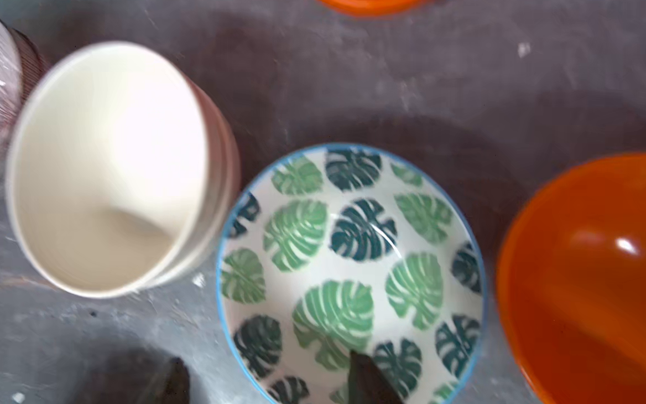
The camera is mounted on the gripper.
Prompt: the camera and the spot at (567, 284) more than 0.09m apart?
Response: yep

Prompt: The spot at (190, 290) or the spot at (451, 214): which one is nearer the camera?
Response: the spot at (451, 214)

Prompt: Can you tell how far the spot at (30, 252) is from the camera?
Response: 0.162m

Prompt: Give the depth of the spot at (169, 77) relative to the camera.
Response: 0.163m

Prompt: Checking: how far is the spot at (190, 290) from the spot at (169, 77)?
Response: 0.137m

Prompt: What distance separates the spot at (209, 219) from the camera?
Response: 0.170m

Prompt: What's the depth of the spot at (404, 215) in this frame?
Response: 0.208m

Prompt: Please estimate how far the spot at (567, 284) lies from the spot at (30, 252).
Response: 0.262m

